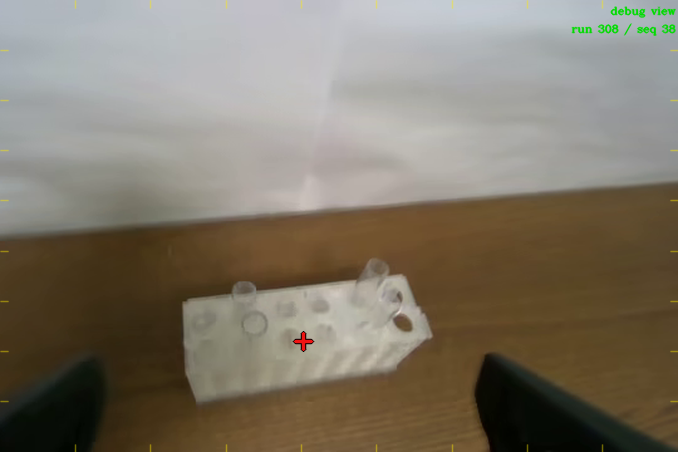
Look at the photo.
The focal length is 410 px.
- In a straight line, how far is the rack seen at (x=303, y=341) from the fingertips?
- 207 mm from the fingertips.
